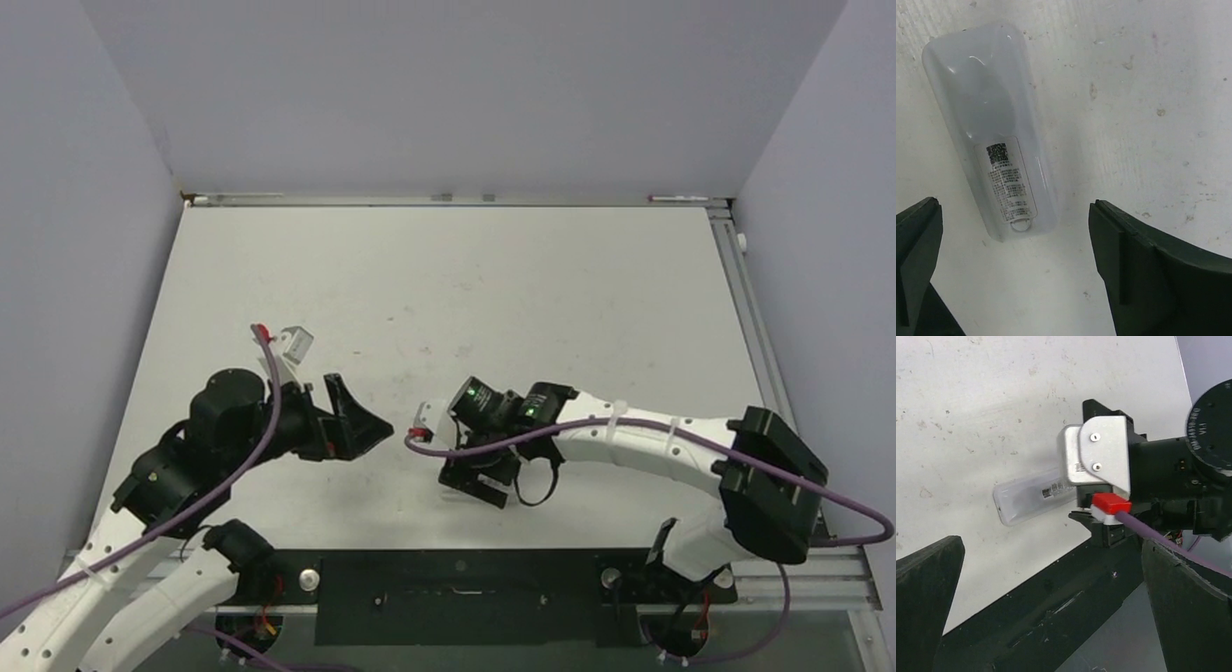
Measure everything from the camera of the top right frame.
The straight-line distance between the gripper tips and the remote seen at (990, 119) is two inches.
